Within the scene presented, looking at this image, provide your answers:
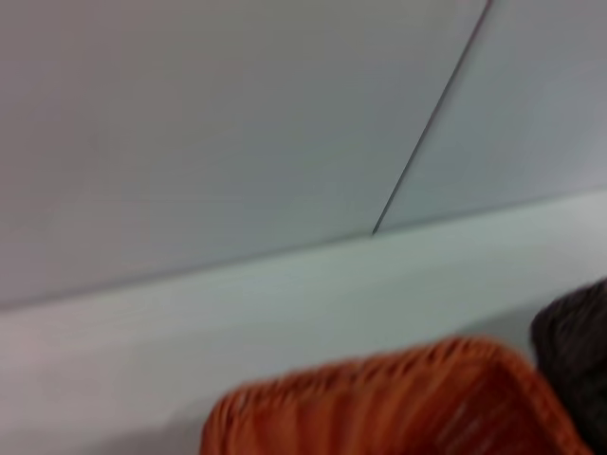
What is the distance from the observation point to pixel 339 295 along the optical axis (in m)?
0.512

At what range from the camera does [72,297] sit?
0.447 m

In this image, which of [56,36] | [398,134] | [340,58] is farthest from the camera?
[398,134]

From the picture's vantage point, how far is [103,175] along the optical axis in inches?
14.13

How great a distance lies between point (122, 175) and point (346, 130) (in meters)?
0.158

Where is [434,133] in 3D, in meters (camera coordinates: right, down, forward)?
(0.109, -0.077, 0.458)

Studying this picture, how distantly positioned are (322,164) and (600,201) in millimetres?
433

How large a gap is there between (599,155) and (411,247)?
0.233 meters

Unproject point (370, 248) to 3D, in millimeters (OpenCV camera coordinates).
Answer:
(70, 18, 554)

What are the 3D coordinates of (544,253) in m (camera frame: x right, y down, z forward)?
(0.259, 0.025, 0.611)

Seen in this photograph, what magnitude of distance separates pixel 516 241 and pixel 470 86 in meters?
0.239

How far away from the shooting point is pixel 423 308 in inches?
20.72

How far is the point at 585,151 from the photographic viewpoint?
59.5cm

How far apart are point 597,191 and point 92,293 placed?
578 mm

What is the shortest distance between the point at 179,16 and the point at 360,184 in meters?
0.224

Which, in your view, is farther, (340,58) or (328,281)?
(328,281)

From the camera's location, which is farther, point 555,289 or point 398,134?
point 555,289

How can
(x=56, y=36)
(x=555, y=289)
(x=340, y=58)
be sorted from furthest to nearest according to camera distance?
(x=555, y=289)
(x=340, y=58)
(x=56, y=36)

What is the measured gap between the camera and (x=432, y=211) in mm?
561

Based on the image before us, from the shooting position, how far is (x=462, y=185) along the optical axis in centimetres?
54.0

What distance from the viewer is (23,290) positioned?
0.417m

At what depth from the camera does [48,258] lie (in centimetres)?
39.9

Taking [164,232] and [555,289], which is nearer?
[164,232]
